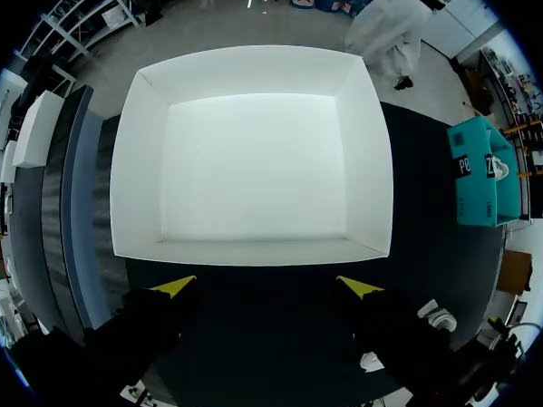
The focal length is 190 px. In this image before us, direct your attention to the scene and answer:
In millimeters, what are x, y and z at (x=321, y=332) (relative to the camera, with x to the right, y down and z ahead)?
(111, 282, 342)

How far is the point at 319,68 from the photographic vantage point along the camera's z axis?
26.8 cm

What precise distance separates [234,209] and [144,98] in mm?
276

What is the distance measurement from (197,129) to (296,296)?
390 mm

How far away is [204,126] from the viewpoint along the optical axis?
1.136 feet

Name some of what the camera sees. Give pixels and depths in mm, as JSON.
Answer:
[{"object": "shoebox", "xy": [252, 159], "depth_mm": 348}]

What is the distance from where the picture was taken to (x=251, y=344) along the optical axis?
338 millimetres

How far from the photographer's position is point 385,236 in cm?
21.6

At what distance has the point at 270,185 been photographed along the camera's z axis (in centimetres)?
34.8

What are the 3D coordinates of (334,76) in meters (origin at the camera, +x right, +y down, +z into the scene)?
(0.117, -0.237, 0.286)

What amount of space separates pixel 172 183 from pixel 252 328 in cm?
34.1

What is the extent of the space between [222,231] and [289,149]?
0.650 feet

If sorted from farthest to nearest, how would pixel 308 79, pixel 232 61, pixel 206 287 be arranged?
pixel 206 287, pixel 308 79, pixel 232 61

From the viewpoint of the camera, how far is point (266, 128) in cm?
34.9

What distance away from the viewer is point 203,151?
0.34 meters

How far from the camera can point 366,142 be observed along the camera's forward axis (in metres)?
0.26

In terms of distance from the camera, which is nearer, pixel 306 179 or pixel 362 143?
pixel 362 143

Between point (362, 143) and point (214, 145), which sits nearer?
point (362, 143)
